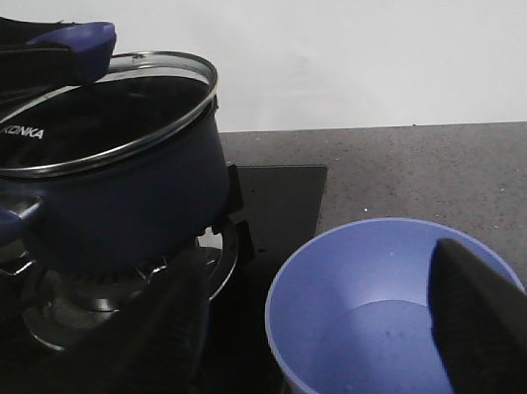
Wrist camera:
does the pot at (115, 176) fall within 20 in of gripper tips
yes

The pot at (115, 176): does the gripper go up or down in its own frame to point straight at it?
down

